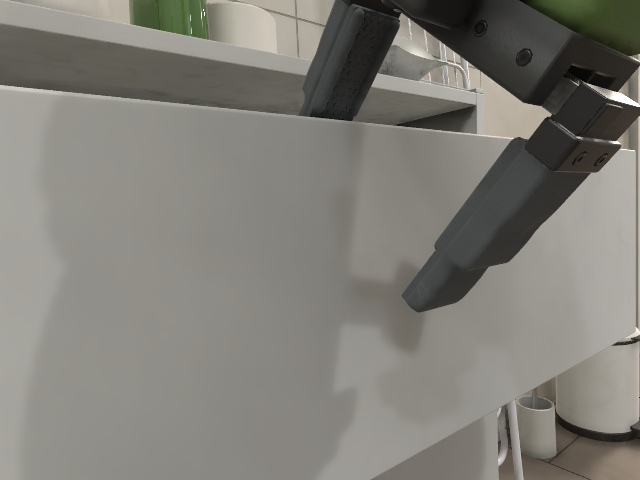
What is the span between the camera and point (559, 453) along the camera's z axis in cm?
122.1

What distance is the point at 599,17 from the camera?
0.367 feet

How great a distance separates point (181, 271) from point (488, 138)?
8.30 inches

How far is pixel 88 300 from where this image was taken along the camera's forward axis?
0.15 m

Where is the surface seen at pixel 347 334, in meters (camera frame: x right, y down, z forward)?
(0.013, 0.045, 0.215)

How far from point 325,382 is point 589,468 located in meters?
1.27

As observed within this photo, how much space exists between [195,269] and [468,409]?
0.656ft

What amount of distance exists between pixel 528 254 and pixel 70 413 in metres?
0.29

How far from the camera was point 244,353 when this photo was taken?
18.2 cm

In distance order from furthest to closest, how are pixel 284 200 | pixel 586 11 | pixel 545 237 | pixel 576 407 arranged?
1. pixel 576 407
2. pixel 545 237
3. pixel 284 200
4. pixel 586 11

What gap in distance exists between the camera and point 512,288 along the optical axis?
30.5 cm

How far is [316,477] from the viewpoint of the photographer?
20.6 centimetres

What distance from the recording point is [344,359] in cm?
21.5

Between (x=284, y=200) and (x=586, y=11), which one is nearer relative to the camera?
(x=586, y=11)

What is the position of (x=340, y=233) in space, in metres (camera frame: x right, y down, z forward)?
(0.010, -0.003, 0.211)

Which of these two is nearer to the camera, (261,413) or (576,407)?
(261,413)

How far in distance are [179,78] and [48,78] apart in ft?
0.35

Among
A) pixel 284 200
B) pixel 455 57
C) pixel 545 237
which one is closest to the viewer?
pixel 284 200

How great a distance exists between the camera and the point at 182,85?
1.376 ft

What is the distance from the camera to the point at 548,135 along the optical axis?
0.13 m

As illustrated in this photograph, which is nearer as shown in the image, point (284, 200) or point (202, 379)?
point (202, 379)

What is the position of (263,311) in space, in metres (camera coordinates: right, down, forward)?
(-0.024, 0.030, 0.187)

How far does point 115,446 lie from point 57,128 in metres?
0.11
